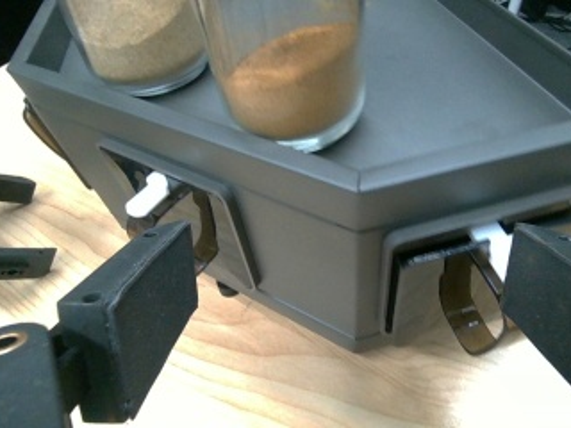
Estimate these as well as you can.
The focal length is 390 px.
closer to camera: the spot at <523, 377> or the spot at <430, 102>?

spot at <430, 102>

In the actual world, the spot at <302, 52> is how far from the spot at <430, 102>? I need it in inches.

2.8

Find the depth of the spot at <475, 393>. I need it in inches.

7.3

